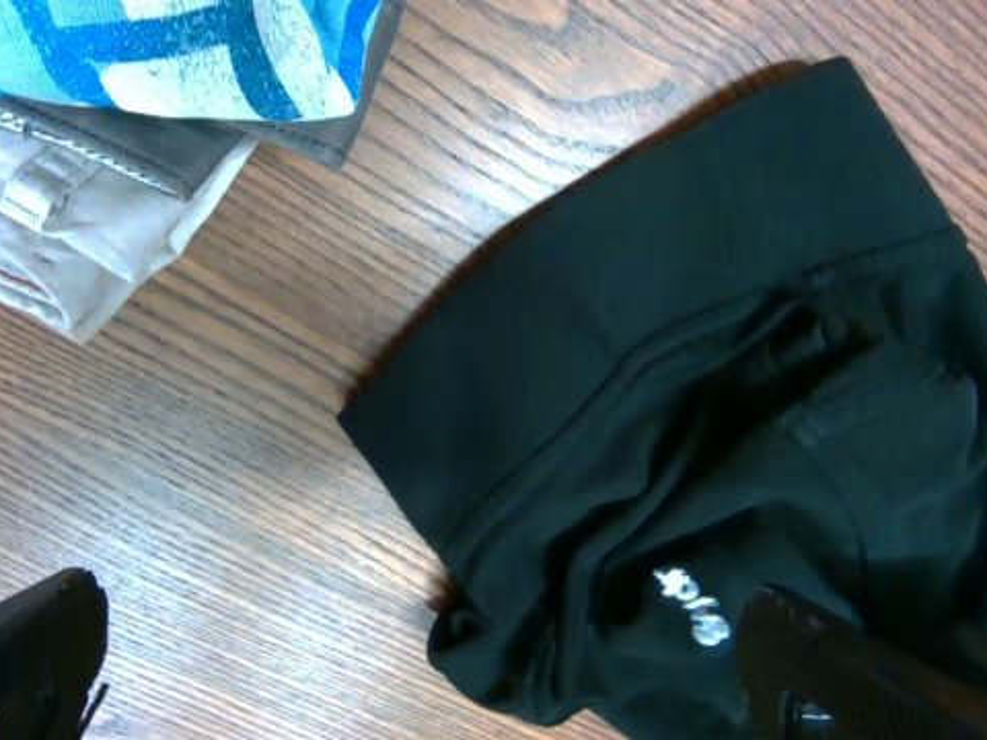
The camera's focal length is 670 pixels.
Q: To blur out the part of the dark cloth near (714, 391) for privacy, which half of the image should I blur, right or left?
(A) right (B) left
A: A
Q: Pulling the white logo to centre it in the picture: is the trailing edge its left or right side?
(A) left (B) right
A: B
